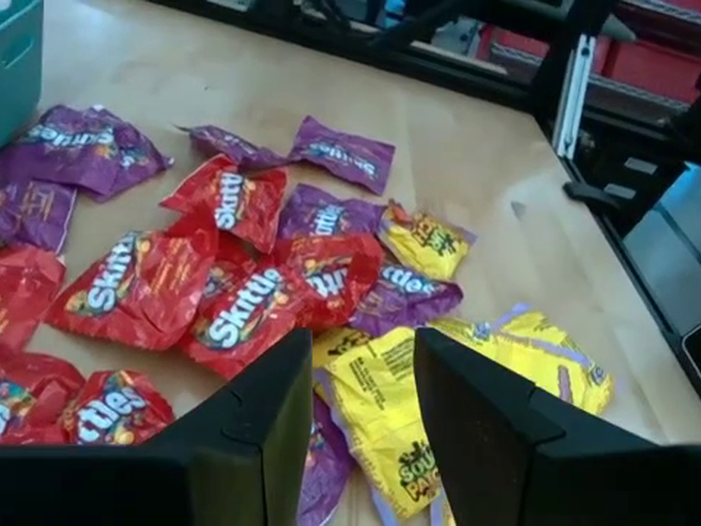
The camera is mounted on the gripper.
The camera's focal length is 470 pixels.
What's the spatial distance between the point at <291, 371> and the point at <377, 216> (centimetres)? 25.5 centimetres
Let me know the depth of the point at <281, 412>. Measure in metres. 0.067 metres
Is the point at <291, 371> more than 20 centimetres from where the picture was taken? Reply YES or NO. NO
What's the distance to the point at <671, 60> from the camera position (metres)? 2.589 metres
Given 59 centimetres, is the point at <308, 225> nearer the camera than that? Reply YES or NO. YES
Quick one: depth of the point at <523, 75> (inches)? 27.0 inches
